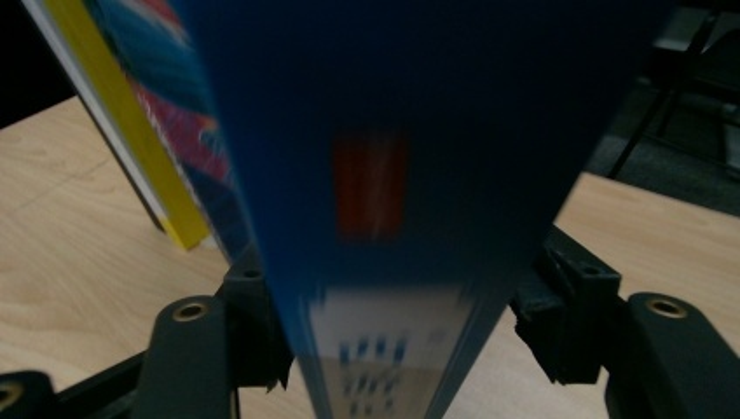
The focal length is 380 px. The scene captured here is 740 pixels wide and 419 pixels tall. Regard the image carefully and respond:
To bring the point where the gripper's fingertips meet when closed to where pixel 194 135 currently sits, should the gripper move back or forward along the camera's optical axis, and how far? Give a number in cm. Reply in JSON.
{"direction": "forward", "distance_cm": 9.6}

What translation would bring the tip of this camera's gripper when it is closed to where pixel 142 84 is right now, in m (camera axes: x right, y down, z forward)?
(-0.119, -0.067, 0.071)

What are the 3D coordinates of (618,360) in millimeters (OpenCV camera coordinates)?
(45, 27, 67)

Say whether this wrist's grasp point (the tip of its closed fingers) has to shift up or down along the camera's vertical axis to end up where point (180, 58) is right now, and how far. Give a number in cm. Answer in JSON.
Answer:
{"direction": "up", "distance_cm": 8.4}

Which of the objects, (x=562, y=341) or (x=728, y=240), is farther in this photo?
(x=728, y=240)

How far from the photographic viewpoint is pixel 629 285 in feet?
0.916

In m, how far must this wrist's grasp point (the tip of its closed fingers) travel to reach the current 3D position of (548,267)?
0.044

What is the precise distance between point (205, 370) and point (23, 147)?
0.508 metres

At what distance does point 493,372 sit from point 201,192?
0.687 feet

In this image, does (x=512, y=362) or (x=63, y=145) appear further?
(x=63, y=145)

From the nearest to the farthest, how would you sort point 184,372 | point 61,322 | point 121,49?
point 184,372
point 121,49
point 61,322

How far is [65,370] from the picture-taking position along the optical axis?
0.241 meters

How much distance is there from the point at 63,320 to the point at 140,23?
21.7 centimetres

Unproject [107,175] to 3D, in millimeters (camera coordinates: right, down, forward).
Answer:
(-260, -34, 374)

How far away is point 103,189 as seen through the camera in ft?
1.184

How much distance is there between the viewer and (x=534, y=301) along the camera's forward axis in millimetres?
75

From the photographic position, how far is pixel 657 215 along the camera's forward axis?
0.327 meters

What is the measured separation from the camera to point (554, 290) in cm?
7.7

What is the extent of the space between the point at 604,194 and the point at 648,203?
0.118 feet

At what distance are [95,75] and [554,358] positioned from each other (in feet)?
0.789

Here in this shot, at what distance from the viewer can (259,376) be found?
7.6 cm

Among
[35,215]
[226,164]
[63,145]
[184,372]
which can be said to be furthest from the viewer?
[63,145]

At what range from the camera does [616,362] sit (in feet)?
0.223

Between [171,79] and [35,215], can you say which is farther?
[35,215]

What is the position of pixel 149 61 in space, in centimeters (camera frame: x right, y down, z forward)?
(-10.7, -7.2, 18.3)

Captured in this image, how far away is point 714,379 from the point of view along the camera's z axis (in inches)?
2.01
